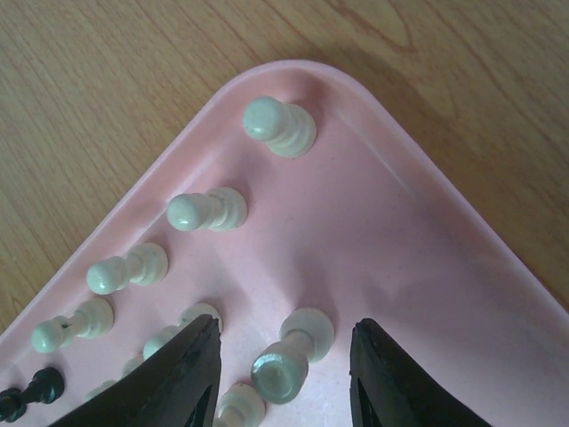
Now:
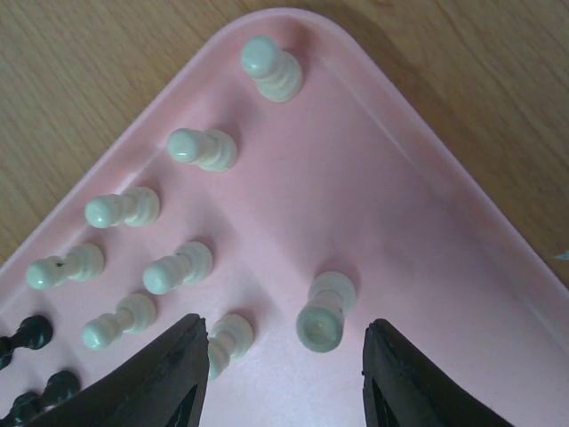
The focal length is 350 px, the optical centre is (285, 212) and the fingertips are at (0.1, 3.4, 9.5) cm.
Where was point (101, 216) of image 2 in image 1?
[103, 282]
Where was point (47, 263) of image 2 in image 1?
[52, 325]
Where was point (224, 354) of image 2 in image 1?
out of view
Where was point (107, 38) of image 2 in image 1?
[117, 89]
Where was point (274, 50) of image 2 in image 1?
[278, 111]
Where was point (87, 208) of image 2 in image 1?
[88, 274]
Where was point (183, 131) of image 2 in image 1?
[183, 198]
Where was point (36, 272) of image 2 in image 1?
[40, 335]
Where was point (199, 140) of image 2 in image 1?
[200, 207]
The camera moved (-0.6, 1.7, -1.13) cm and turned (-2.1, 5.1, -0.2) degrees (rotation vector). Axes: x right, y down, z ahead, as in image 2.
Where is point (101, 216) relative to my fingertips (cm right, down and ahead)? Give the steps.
Match in image 1: (103, 282)
Lens distortion: small
Without the rotation = (103, 282) rotated by (2.1, -5.1, 0.2) degrees = (63, 271)
Disparity in y = 271 − 216 = 55 px
Pixels from centre = 271 − 212 = 59 px
Depth = (focal length × move down − pixels from centre × move ahead) / disparity = (350 × 1.7 − 59 × (-1.13)) / 55 = (595 − (-66.67)) / 55 = 661.67 / 55 = 12.0 cm
Right of the camera = (x − centre x) × depth / focal length = (101 − 285) × 12.0 / 350 = -6.3 cm
Down from the camera = (y − centre y) × depth / focal length = (216 − 212) × 12.0 / 350 = 0.1 cm
From the fingertips = (right, down, depth) − fingertips = (-6.3, 0.1, 12.0) − (0.1, 3.4, 9.5) = (-6.4, -3.3, 2.5) cm
If I closed now, would that point be between the fingertips? no
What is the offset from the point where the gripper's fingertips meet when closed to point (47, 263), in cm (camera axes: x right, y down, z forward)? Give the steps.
Match in image 1: (52, 325)
Lens distortion: small
Without the rotation = (52, 325) rotated by (2.1, -5.1, 0.2) degrees = (7, 317)
Disparity in y = 317 − 263 = 54 px
Pixels from centre = 317 − 212 = 105 px
Depth = (focal length × move down − pixels from centre × move ahead) / disparity = (350 × 1.7 − 105 × (-1.13)) / 54 = (595 − (-118.65)) / 54 = 713.65 / 54 = 13.2 cm
Right of the camera = (x − centre x) × depth / focal length = (47 − 285) × 13.2 / 350 = -9.0 cm
Down from the camera = (y − centre y) × depth / focal length = (263 − 212) × 13.2 / 350 = 1.9 cm
From the fingertips = (right, down, depth) − fingertips = (-9.0, 1.9, 13.2) − (0.1, 3.4, 9.5) = (-9.1, -1.5, 3.7) cm
If I closed now, would that point be between the fingertips? no
